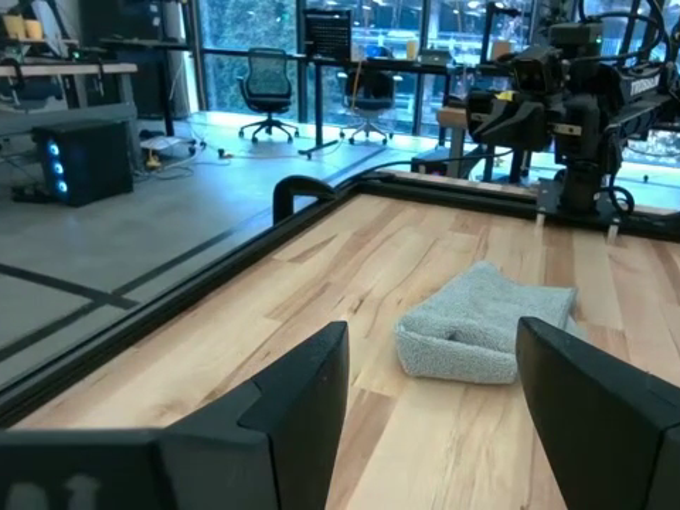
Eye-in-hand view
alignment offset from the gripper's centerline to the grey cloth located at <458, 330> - 4.5 cm to the right, then 12.4 cm down
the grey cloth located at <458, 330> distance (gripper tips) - 26.6 cm
